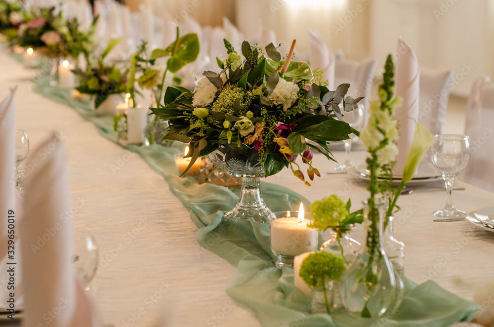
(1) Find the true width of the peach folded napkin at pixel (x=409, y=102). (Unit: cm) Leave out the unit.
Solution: 5.8
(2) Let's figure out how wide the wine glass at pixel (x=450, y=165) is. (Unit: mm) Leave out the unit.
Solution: 75
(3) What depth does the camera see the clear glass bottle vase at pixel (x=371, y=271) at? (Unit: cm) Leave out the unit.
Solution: 132.6
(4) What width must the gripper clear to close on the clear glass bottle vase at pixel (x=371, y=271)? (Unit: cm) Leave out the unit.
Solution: 8.4
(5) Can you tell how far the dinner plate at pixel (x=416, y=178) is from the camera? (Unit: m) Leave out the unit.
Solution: 2.066
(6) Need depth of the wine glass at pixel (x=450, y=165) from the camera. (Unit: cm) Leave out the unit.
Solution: 181.3
